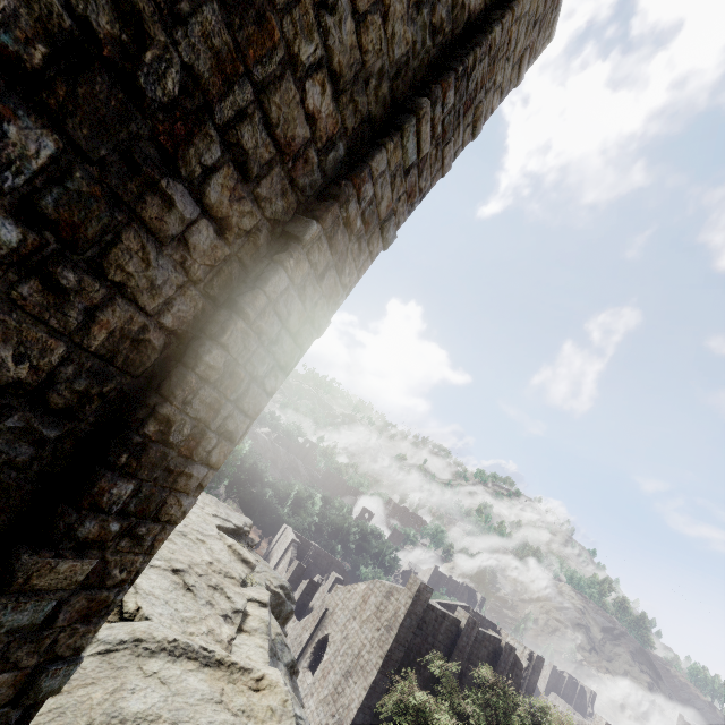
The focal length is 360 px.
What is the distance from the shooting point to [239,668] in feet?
19.6

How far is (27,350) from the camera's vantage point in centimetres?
236

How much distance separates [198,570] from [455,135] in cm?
1055

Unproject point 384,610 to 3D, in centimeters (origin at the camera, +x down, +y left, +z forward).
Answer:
(1831, -163, 2681)

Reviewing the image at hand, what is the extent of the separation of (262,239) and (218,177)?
737 mm

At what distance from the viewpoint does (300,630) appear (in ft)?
108

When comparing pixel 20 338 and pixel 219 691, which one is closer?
pixel 20 338

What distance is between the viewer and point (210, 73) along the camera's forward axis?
2.60 metres

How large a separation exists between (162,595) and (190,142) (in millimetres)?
8096

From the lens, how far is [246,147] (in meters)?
3.08

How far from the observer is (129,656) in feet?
17.0

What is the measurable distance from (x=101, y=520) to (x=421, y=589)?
1079 inches

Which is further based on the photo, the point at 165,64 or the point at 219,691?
the point at 219,691

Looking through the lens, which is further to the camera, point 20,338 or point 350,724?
point 350,724

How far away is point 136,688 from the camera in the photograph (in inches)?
188

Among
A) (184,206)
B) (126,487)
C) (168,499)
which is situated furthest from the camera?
(168,499)

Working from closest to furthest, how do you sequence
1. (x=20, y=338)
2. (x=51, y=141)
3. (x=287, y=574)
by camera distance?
(x=51, y=141)
(x=20, y=338)
(x=287, y=574)

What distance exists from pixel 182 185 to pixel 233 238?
0.64 meters

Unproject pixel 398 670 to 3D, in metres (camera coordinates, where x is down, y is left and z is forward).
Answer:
(20.77, -2.41, 24.48)

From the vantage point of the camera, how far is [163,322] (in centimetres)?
309

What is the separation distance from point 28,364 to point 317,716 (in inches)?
1325

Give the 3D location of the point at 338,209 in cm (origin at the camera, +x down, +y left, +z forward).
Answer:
(-169, 27, 399)

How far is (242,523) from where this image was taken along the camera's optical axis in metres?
16.6
